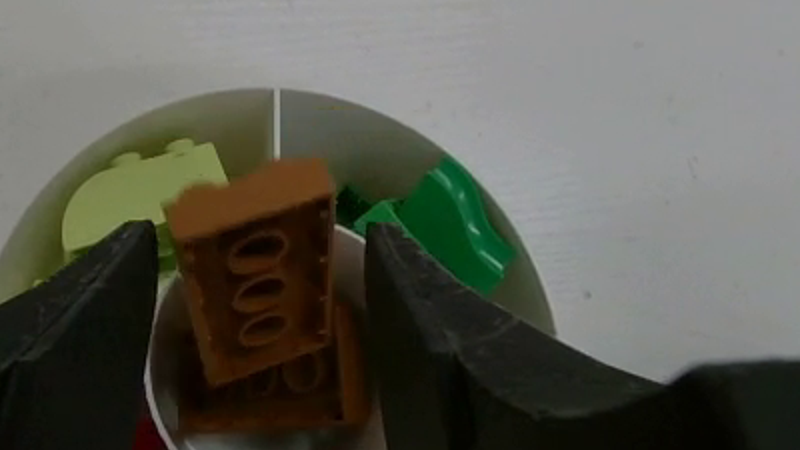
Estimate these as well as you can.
Distance the end effector must still advance to come level with the green lego located at column 131, row 191?
The green lego located at column 131, row 191: 40mm.
how far sideways is the green lego located at column 131, row 191 from the tool tip
Approximately 35mm to the left.
camera to the orange-brown lego located at column 251, row 237 distance pls
140mm.
